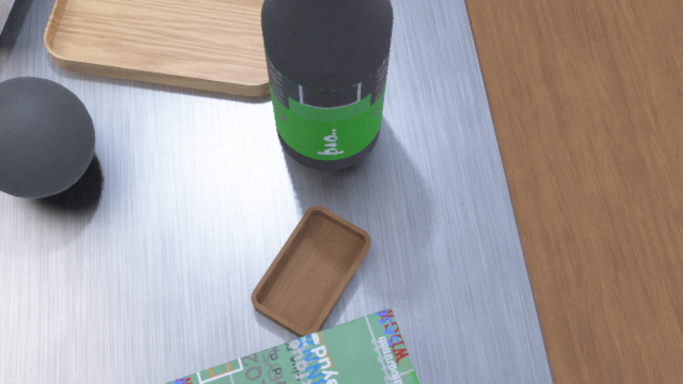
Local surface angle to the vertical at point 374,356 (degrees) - 90 deg
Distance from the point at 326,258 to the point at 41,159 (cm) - 15.9 centimeters
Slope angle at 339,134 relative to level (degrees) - 90 deg
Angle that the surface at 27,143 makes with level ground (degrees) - 36 deg
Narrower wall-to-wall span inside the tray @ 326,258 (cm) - 3.5 centimeters
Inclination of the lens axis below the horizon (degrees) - 67 deg
